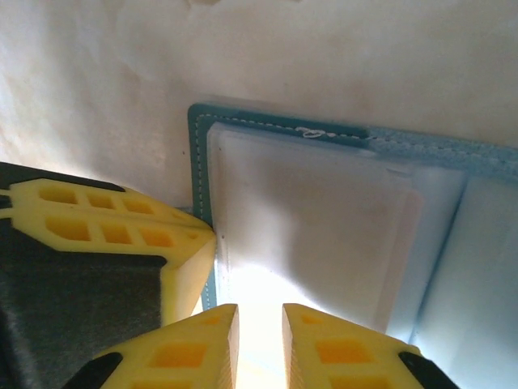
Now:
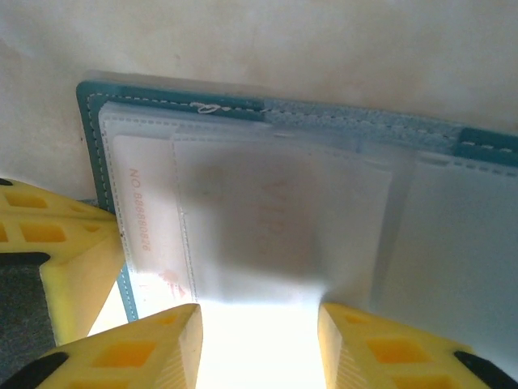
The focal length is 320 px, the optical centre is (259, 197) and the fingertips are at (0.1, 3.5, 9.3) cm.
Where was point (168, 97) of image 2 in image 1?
[274, 121]
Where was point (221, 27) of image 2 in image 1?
[333, 59]
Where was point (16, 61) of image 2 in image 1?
[136, 82]
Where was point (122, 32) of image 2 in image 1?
[236, 62]
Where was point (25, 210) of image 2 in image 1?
[140, 216]
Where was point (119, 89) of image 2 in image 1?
[227, 111]
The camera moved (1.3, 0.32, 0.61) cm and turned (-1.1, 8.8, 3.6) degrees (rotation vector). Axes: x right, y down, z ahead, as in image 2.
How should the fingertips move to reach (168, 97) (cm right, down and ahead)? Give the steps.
Same point in image 1: (274, 121)
Lens distortion: small
Without the rotation = (274, 121) rotated by (1.1, -8.8, -3.6) degrees = (220, 115)
Shift in x = 220 - 168 = 52 px
Pixels from centre = 220 - 259 = -39 px
Depth = (focal length * move right - pixels from centre * move ahead) / shift = (320 * 1.3 - (-39) * 0.61) / 52 = (416 - (-23.79)) / 52 = 439.79 / 52 = 8.5 cm
Right of the camera = (x - centre x) * depth / focal length = (168 - 259) * 8.5 / 320 = -2.4 cm
Down from the camera = (y - centre y) * depth / focal length = (97 - 197) * 8.5 / 320 = -2.7 cm
From the fingertips = (right, down, depth) - fingertips = (-2.4, -2.7, 8.5) - (0.1, 3.5, 9.3) = (-2.5, -6.2, -0.8) cm
Is that point where the fingertips would close? no
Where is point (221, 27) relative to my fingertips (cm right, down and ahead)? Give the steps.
Same point in image 1: (333, 59)
Lens distortion: small
Without the rotation = (333, 59) rotated by (1.1, -8.8, -3.6) degrees = (274, 52)
Shift in x = 274 - 221 = 53 px
Pixels from centre = 274 - 259 = 15 px
Depth = (focal length * move right - pixels from centre * move ahead) / shift = (320 * 1.3 - 15 * 0.61) / 53 = (416 - 9.15) / 53 = 406.85 / 53 = 7.7 cm
Right of the camera = (x - centre x) * depth / focal length = (221 - 259) * 7.7 / 320 = -0.9 cm
Down from the camera = (y - centre y) * depth / focal length = (27 - 197) * 7.7 / 320 = -4.1 cm
From the fingertips = (right, down, depth) - fingertips = (-0.9, -4.1, 7.7) - (0.1, 3.5, 9.3) = (-1.0, -7.6, -1.6) cm
Is that point where the fingertips would close? no
